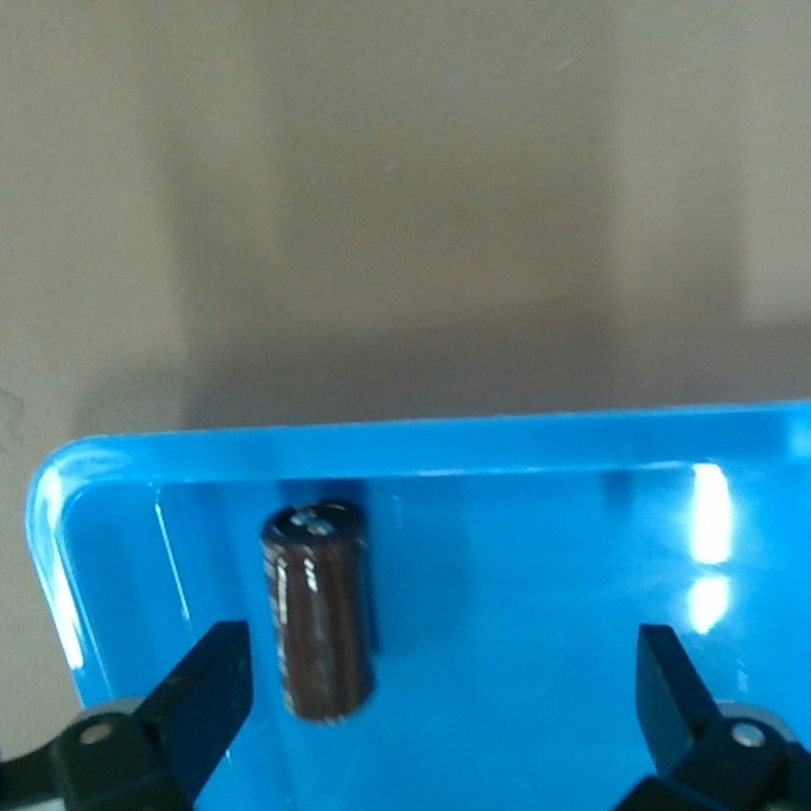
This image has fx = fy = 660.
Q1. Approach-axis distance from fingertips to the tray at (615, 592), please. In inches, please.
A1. 1.1 in

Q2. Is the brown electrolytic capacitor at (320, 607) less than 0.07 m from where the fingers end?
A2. yes

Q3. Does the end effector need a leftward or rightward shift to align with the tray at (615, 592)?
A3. right

